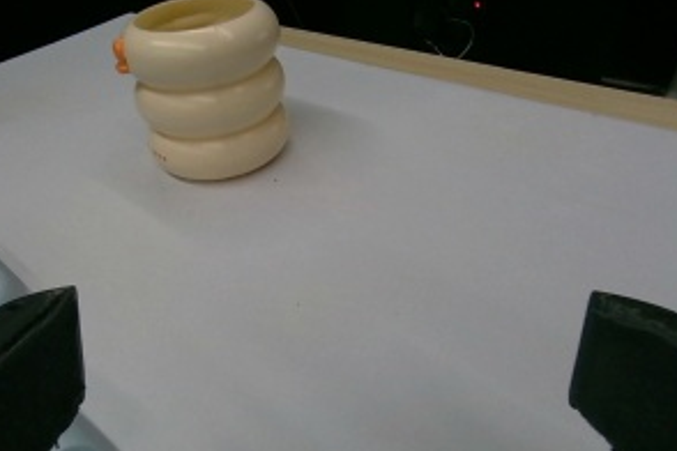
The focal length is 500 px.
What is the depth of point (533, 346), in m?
0.221
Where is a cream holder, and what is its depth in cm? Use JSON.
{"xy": [196, 44], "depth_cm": 28.8}
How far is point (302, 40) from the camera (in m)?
0.593
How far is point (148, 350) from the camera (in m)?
0.245
